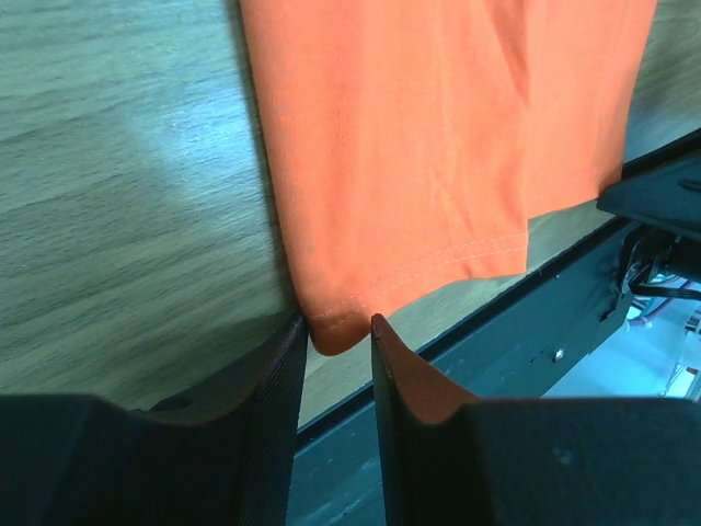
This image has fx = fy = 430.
depth to the surface at (234, 127) ... 11.0 cm
spatial distance the surface at (605, 370) to the surface at (457, 353) ... 31.2 cm
the surface at (416, 350) z-depth ... 21.1 cm
measured depth of the surface at (457, 353) ... 23.6 cm
the surface at (409, 22) to the surface at (45, 195) straight line ... 10.5 cm
estimated depth of the surface at (45, 195) ... 9.0 cm
the surface at (409, 22) depth value ... 12.5 cm
the surface at (383, 321) → the surface at (234, 127) length ... 7.0 cm
